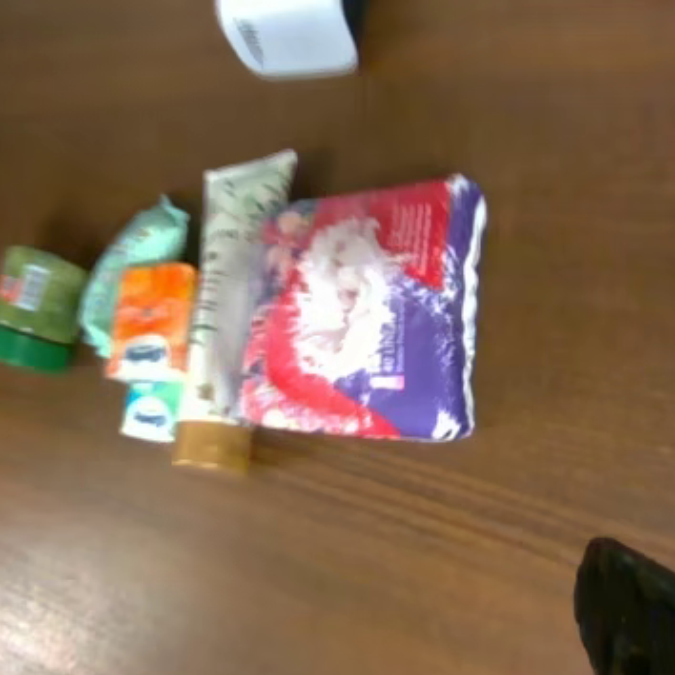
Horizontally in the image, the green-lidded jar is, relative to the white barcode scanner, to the left.
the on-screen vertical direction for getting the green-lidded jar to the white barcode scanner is up
